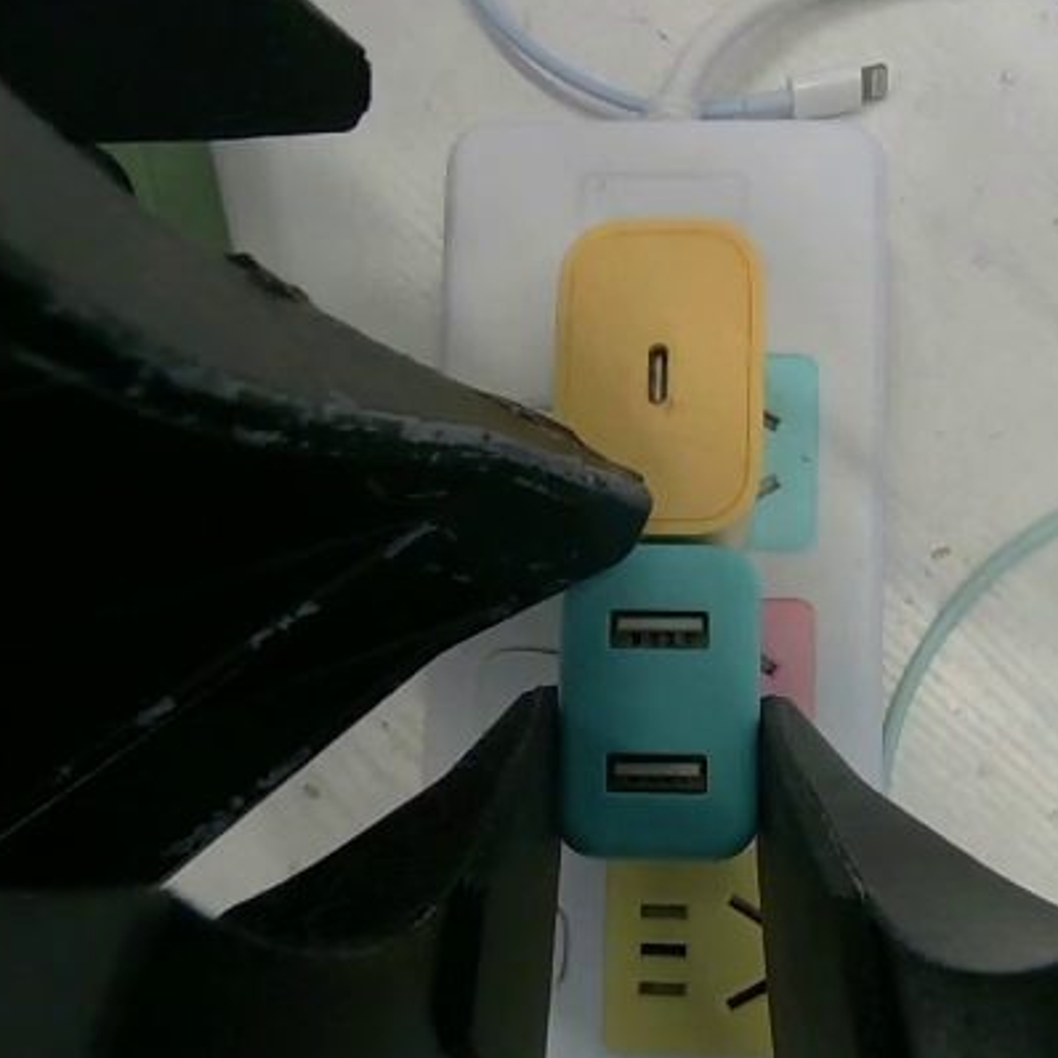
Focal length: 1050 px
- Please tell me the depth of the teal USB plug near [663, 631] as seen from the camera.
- 134 millimetres
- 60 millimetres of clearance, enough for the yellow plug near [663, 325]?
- yes
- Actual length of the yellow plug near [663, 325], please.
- 42 millimetres
